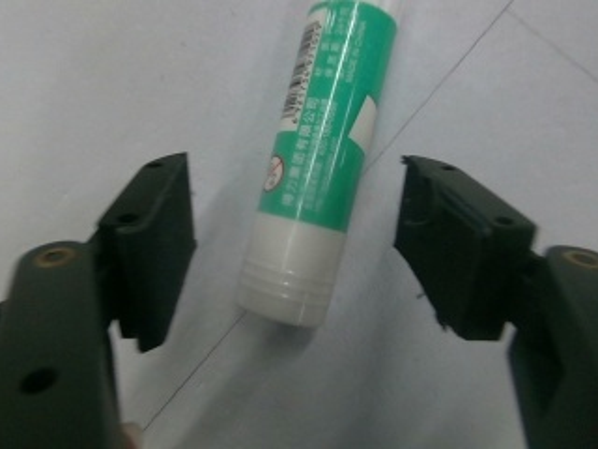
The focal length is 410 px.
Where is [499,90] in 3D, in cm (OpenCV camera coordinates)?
(5.9, -3.9, 12.3)

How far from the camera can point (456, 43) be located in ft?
0.403

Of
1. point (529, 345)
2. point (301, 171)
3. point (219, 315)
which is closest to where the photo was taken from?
point (529, 345)

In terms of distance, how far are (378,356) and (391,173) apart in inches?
2.14

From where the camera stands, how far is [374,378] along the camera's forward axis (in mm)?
121

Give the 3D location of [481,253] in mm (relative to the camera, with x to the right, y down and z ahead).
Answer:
(32, 5, 74)

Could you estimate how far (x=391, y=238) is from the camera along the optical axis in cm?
12.2

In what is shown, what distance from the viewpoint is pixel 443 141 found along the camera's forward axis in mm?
123

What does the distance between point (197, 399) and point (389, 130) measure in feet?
0.325

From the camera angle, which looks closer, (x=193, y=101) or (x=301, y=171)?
(x=301, y=171)

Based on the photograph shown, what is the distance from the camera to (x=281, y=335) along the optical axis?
0.121m

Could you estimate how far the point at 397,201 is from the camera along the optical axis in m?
0.122

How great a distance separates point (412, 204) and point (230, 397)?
7.7 cm

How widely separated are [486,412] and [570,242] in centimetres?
5.5

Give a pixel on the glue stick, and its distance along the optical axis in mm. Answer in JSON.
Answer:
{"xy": [320, 159], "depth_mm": 100}

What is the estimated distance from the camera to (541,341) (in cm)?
6.9

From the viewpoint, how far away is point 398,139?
0.122 metres

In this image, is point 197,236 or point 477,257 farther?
point 197,236
